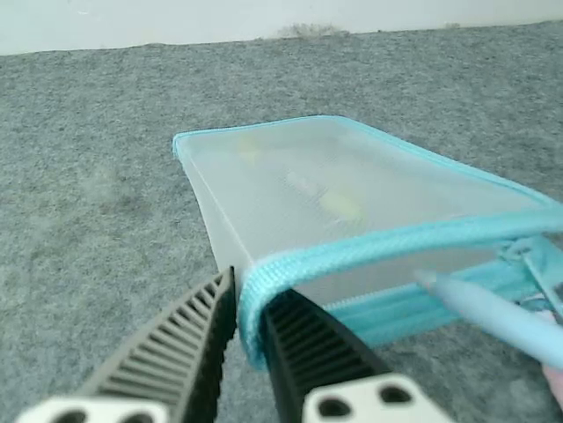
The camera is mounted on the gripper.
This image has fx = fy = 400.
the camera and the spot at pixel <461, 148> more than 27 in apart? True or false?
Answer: false
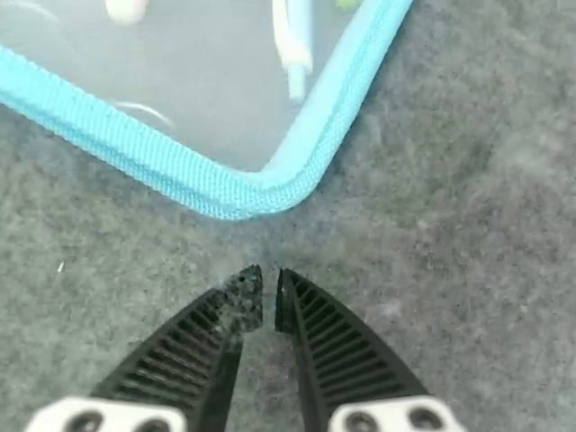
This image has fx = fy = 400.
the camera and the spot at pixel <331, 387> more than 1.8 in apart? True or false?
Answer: true
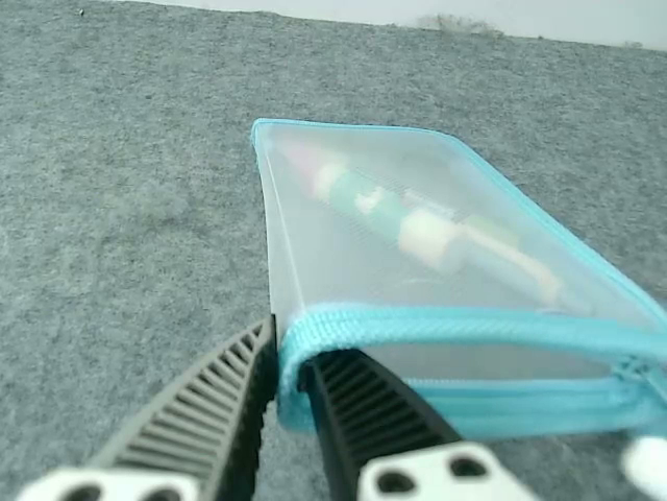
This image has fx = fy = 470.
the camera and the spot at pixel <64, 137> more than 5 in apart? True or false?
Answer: true
